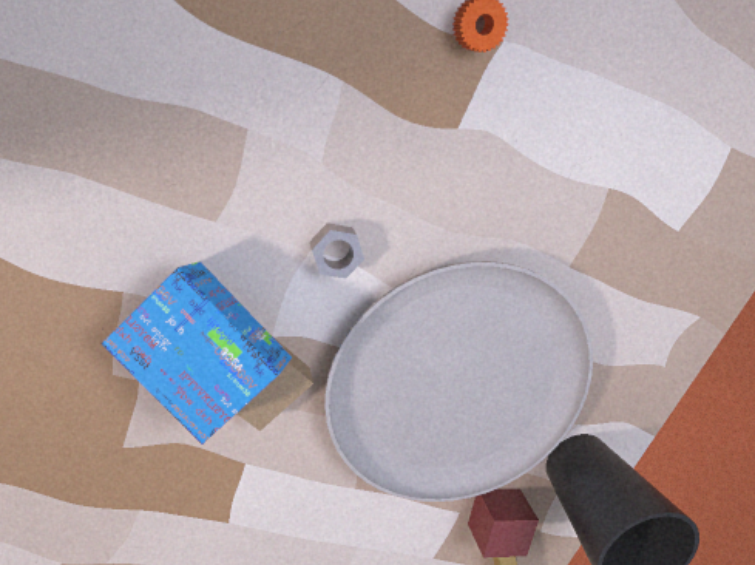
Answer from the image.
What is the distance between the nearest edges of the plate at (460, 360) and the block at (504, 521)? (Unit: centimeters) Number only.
1.0

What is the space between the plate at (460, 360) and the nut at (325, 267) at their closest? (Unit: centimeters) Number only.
2.2

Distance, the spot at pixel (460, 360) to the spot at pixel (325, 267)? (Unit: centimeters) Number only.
11.2

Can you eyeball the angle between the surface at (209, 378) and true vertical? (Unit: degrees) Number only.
69

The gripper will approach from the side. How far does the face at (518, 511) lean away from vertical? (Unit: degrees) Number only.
1

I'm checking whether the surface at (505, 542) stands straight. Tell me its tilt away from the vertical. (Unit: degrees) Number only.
90

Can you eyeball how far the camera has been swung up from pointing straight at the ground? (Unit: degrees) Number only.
25

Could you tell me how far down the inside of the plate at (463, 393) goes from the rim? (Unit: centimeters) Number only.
1.3

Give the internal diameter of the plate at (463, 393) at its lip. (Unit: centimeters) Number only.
16.9

